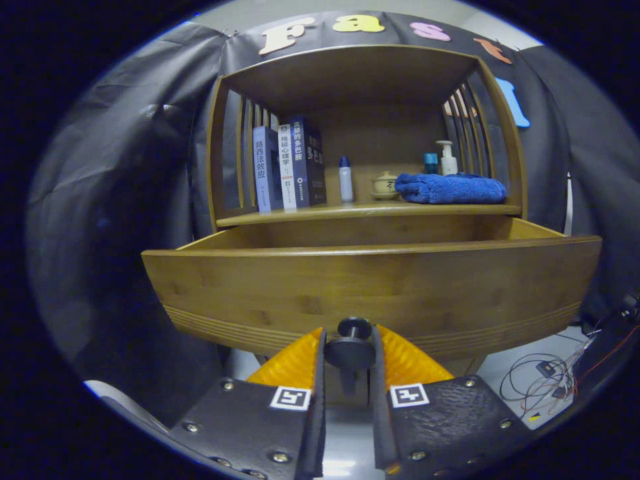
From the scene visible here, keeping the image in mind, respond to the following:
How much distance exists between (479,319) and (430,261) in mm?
79

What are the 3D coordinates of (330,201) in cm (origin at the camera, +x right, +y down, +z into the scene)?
(3.0, -13.5, 66.3)

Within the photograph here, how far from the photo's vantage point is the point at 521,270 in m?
0.114

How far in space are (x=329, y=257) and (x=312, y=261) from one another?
0.012 metres

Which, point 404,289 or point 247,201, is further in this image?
point 247,201

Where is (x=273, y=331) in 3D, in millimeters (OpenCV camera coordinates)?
(-42, 89, 171)

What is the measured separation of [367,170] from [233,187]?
1.478 feet

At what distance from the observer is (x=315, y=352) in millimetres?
110

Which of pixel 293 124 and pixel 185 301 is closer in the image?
pixel 185 301

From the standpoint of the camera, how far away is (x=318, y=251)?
147 millimetres

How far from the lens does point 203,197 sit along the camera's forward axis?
0.672 metres

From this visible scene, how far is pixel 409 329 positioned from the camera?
0.471 ft

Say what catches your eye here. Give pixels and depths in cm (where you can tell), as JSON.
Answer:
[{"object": "drawer", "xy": [371, 293], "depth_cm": 14.3}, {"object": "wooden cabinet", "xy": [367, 74]}, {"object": "folded blue towel", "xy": [451, 188], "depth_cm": 28.4}, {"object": "dark round knob", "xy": [350, 347], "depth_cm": 11.7}, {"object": "small lidded pot", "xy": [385, 185], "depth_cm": 50.4}, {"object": "blue-topped container", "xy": [429, 163], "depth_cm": 49.0}]

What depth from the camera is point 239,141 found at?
42.9 centimetres

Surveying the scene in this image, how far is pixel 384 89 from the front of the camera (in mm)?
440

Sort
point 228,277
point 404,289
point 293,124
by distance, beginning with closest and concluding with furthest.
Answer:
1. point 404,289
2. point 228,277
3. point 293,124

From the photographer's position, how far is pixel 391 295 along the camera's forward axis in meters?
0.140

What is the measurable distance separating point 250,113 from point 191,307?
1.737 feet
